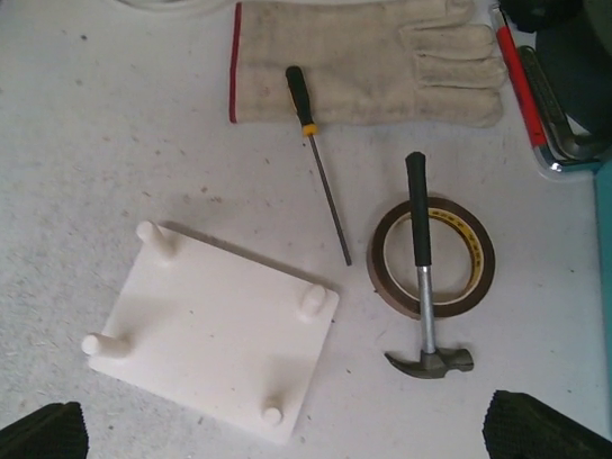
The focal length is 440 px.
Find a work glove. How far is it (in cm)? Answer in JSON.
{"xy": [385, 62], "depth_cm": 38.7}
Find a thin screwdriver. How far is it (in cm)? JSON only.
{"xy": [295, 78], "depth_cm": 37.0}
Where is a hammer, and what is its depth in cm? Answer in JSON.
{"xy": [435, 362], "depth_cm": 32.9}
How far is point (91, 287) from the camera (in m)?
0.348
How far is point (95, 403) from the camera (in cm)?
32.8
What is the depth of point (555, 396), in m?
0.340
